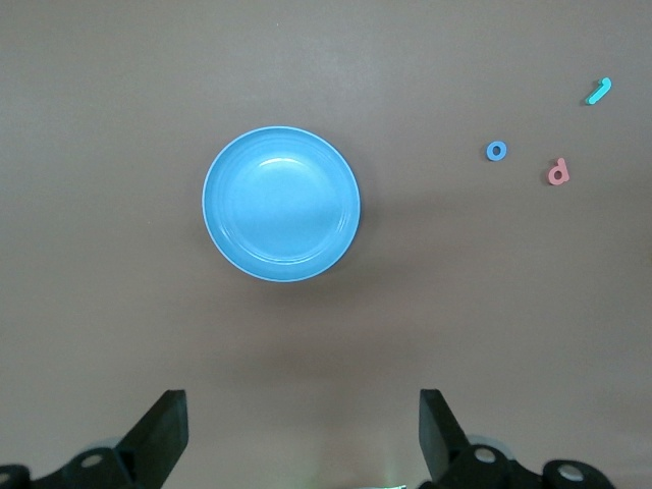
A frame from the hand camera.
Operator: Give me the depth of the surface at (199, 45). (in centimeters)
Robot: approx. 46.7 centimeters
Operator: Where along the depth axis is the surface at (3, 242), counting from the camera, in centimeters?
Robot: approx. 52.9 centimeters
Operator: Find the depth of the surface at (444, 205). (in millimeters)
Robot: approx. 520 millimeters
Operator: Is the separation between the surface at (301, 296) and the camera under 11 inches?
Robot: no
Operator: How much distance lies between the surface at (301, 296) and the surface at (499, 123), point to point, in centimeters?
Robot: approx. 34.3 centimeters
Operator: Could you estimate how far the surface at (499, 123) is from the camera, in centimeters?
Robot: approx. 49.3 centimeters
